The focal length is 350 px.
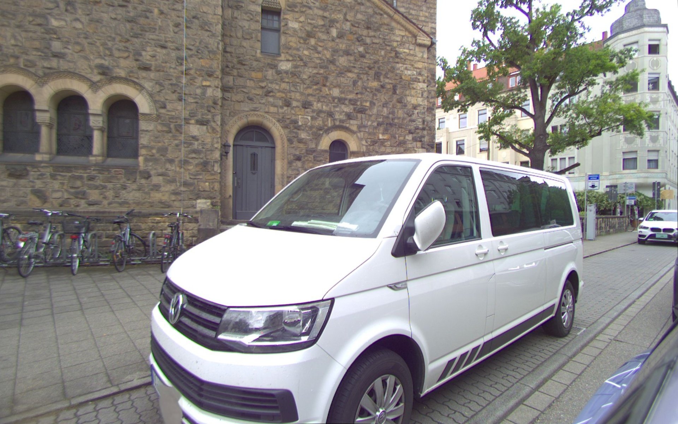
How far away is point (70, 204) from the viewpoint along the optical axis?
800 centimetres

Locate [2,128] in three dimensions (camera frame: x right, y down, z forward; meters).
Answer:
(-7.55, -1.74, 7.98)

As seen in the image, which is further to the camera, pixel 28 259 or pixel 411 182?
pixel 28 259

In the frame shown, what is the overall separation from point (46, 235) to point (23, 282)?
1.44m

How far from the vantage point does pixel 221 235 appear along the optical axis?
278 centimetres

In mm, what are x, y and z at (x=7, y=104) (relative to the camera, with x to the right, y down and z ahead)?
(-7474, -2284, 8007)

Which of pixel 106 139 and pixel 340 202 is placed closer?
pixel 340 202

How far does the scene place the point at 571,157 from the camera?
38657mm

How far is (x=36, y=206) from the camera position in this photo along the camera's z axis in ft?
25.7

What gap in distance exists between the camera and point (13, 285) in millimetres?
5727

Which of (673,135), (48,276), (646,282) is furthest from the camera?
(673,135)

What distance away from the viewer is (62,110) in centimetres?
833

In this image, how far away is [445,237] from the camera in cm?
295

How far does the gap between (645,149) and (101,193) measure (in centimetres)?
4335

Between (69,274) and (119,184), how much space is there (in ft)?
7.89

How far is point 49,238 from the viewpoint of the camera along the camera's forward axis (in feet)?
23.7

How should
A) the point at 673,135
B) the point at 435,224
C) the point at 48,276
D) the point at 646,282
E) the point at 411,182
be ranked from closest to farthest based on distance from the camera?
the point at 411,182
the point at 435,224
the point at 48,276
the point at 646,282
the point at 673,135

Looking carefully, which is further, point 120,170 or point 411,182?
point 120,170

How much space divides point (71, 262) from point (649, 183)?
4411 cm

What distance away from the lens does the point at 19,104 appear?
26.6 feet

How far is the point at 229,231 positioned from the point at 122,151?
7.50 metres

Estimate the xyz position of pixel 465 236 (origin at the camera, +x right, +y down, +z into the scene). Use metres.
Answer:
(1.08, 0.23, 2.89)

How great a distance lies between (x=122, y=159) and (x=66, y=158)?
3.72ft
